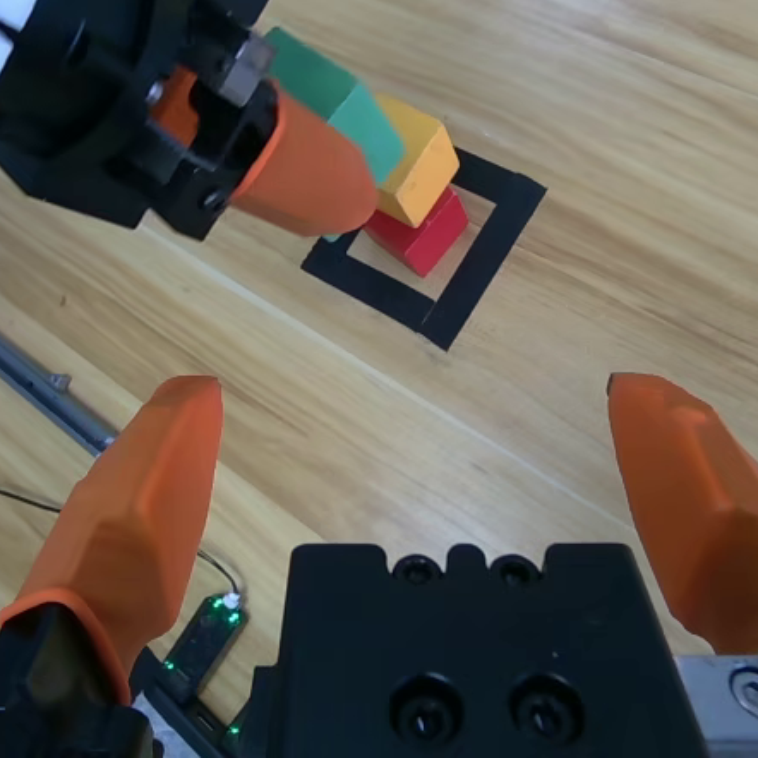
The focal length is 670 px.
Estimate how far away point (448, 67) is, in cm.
38.7
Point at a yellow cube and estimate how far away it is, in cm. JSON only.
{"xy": [421, 175], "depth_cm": 29.9}
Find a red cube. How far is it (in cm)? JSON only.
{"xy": [417, 247], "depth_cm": 33.8}
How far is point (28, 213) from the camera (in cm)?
45.8
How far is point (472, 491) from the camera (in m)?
0.340
